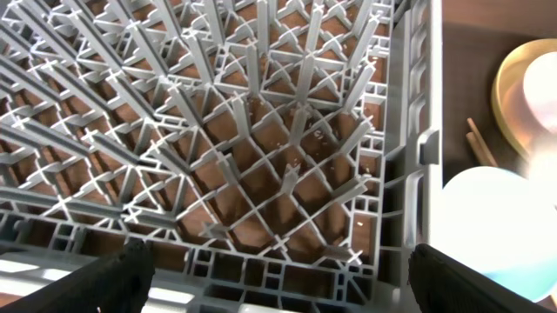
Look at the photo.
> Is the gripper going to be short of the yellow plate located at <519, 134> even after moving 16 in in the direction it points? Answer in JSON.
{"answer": false}
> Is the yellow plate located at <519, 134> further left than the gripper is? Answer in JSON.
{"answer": false}
